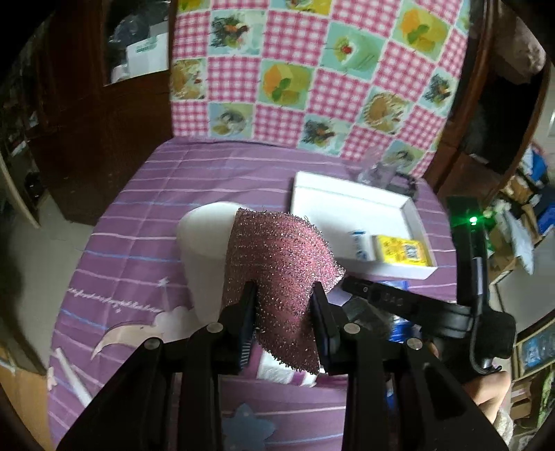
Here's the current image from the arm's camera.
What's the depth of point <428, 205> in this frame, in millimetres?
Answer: about 481 millimetres
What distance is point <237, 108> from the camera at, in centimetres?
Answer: about 46 centimetres
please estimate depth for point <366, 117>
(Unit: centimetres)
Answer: about 44 centimetres
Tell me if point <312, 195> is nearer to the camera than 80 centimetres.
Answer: yep
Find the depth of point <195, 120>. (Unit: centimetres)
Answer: about 48 centimetres
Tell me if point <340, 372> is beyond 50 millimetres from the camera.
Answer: yep
